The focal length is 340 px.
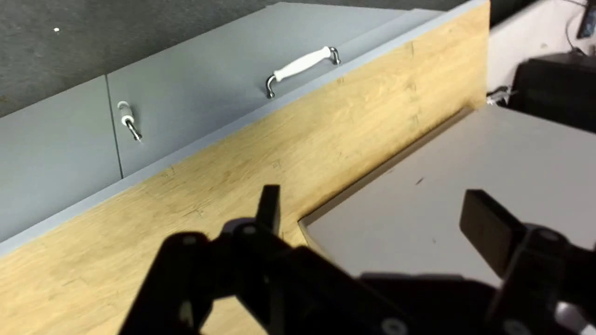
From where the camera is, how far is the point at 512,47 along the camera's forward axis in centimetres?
88.7

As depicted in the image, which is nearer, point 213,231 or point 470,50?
point 213,231

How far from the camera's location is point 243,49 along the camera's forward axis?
773mm

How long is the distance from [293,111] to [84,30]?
0.881m

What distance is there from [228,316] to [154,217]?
22.2cm

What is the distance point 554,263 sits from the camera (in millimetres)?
94

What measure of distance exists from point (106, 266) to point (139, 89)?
461mm

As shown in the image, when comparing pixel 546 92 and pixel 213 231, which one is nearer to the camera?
pixel 213 231

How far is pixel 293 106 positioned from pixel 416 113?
222 mm

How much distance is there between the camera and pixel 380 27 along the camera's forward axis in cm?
64.7

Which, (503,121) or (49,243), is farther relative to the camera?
(503,121)

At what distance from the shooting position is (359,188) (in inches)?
19.87

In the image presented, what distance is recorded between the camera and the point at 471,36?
21.47 inches

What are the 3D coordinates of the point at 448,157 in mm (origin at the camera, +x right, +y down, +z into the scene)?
(218, -14, 505)

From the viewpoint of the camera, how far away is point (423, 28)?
50.9cm

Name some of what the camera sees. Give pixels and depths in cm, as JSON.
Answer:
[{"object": "bench", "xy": [233, 176], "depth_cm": 44.3}]

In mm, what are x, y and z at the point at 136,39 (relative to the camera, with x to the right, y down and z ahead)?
(-508, -398, 1057)

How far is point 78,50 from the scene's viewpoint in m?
1.001
